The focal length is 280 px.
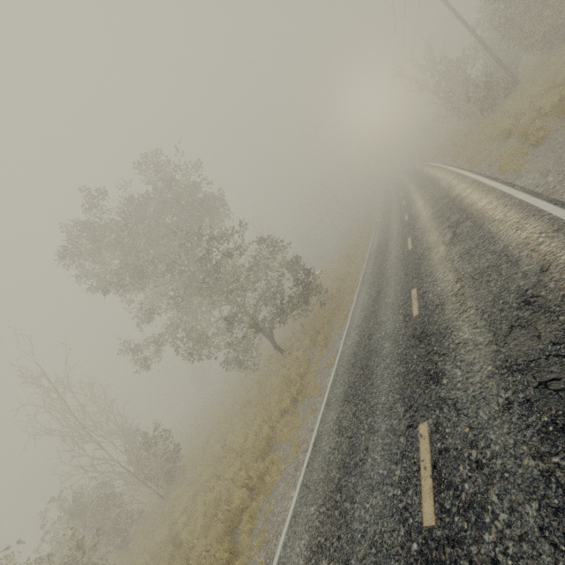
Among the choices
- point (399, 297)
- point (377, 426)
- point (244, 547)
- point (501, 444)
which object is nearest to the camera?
point (501, 444)

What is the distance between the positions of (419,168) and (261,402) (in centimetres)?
3102

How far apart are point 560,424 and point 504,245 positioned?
4791mm

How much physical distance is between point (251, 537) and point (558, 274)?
8.67 meters

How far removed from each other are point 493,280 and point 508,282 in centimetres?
42

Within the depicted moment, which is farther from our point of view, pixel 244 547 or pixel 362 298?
pixel 362 298

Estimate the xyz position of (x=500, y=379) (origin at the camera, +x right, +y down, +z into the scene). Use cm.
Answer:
(319, 142, 414)

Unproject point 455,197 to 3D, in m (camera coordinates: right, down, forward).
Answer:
(7.76, -3.81, 12.63)

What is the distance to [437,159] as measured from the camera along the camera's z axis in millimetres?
27359

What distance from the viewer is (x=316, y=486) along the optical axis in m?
5.93

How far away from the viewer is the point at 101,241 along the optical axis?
1332 centimetres

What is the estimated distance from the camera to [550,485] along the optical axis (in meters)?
2.82

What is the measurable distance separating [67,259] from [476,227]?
16.7m

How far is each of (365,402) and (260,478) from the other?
178 inches

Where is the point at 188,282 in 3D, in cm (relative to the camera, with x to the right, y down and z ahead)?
(-476, -2, 1429)

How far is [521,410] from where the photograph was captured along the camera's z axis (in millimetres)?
3566

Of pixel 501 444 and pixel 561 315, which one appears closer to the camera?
pixel 501 444

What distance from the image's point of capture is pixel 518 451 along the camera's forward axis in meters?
3.26

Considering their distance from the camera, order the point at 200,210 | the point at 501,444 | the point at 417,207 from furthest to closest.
the point at 417,207 > the point at 200,210 > the point at 501,444

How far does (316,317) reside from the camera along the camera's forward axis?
704 inches

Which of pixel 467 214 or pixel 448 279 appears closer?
pixel 448 279

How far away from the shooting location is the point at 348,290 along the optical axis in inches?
679

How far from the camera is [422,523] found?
354 cm
